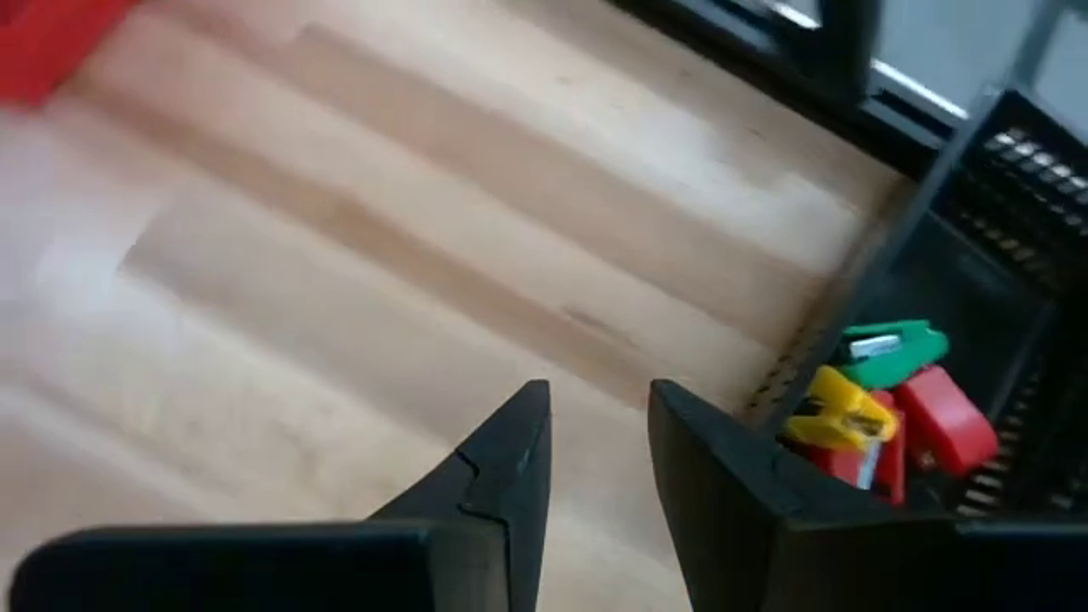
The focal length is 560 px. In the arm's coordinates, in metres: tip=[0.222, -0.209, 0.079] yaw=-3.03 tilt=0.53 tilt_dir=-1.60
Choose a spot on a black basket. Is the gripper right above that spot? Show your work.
Black basket: pixel (1003, 323)
Going straight down, the gripper lands at: (560, 402)
Offset right in the image ≈ 0.186 m
Offset up in the image ≈ 0.031 m
Image right, in the arm's axes = (cos(yaw), sin(yaw)) = (cos(-3.03), sin(-3.03)) = (-0.994, -0.111)
Image up, in the arm's axes = (-sin(yaw), cos(yaw)) = (0.111, -0.994)
Move = offset right × image right + offset up × image up = 0.186 × (-0.994, -0.111) + 0.031 × (0.111, -0.994) = (-0.181, -0.051) m
Target = tip + move = (0.222, -0.209) + (-0.181, -0.051) = (0.041, -0.260) m
Length of the move = √((-0.181)² + (-0.051)²) = 0.188 m
Lined up (within 0.02 m)? 0.188 ≥ 0.02, so no
